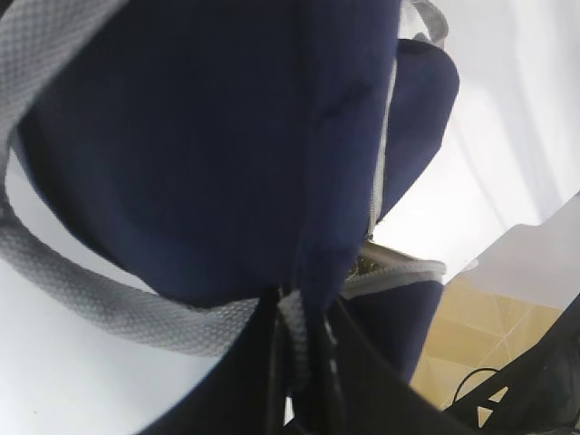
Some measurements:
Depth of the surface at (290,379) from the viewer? 3.9 inches
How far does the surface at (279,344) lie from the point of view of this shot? 3.5 inches
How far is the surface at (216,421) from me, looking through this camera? 2.5 inches
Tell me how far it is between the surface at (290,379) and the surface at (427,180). 13.0 inches
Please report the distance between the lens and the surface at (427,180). 15.7 inches
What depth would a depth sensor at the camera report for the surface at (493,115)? 17.3 inches
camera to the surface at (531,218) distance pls 19.1 inches
